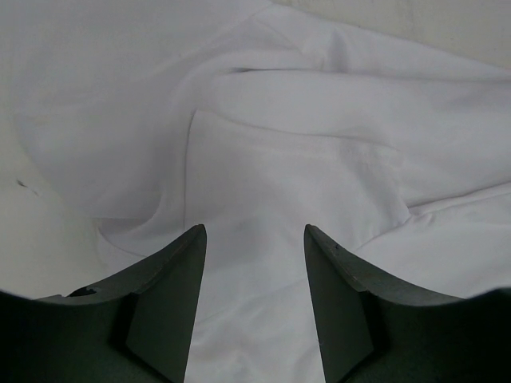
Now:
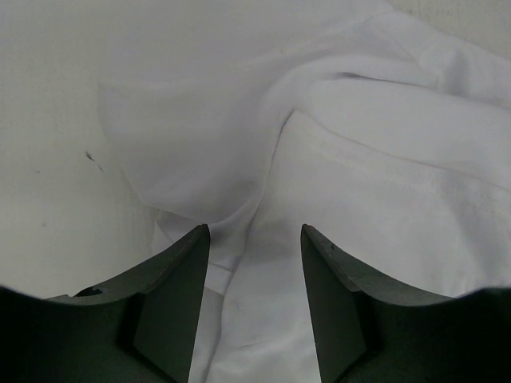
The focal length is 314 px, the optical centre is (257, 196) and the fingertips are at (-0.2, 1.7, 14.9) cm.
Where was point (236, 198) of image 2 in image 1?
[159, 194]
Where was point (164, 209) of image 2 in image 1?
[99, 216]
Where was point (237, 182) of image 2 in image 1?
[159, 181]
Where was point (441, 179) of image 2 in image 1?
[338, 147]
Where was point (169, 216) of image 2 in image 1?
[109, 222]
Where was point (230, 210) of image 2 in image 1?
[154, 206]
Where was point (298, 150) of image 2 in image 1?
[208, 143]
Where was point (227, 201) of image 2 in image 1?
[151, 198]
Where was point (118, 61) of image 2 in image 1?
[28, 90]
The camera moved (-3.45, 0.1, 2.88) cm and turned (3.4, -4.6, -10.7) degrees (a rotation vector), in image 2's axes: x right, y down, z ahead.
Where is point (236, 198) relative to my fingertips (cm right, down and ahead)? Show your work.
In image 1: (159, 194)
Lens distortion: small
Corrected for the turn = (159, 194) rotated by (-3.4, 4.6, 10.7) degrees = (186, 197)
Parallax in x = 186 - 236 = -50 px
Pixels from centre = 186 - 257 = -71 px
Depth = (focal length × move right - pixels from centre × move ahead) / parallax = (314 × (-3.45) - (-71) × 2.88) / (-50) = (-1083.3 - (-204.48)) / (-50) = -878.82 / (-50) = 17.6 cm
Right of the camera = (x - centre x) × depth / focal length = (236 - 257) × 17.6 / 314 = -1.2 cm
Down from the camera = (y - centre y) × depth / focal length = (198 - 196) × 17.6 / 314 = 0.1 cm
From the fingertips = (right, down, depth) - fingertips = (-1.2, 0.1, 17.6) - (-0.2, 1.7, 14.9) = (-1.0, -1.6, 2.7) cm
Between the fingers? no
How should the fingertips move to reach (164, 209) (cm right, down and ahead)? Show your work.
In image 1: (99, 216)
Lens distortion: small
Corrected for the turn = (99, 216) rotated by (-3.4, 4.6, 10.7) degrees = (126, 207)
Parallax in x = 126 - 164 = -38 px
Pixels from centre = 126 - 257 = -131 px
Depth = (focal length × move right - pixels from centre × move ahead) / parallax = (314 × (-3.45) - (-131) × 2.88) / (-38) = (-1083.3 - (-377.28)) / (-38) = -706.02 / (-38) = 18.6 cm
Right of the camera = (x - centre x) × depth / focal length = (164 - 257) × 18.6 / 314 = -5.5 cm
Down from the camera = (y - centre y) × depth / focal length = (209 - 196) × 18.6 / 314 = 0.8 cm
From the fingertips = (right, down, depth) - fingertips = (-5.5, 0.8, 18.6) - (-0.2, 1.7, 14.9) = (-5.3, -0.9, 3.7) cm
Between the fingers? no
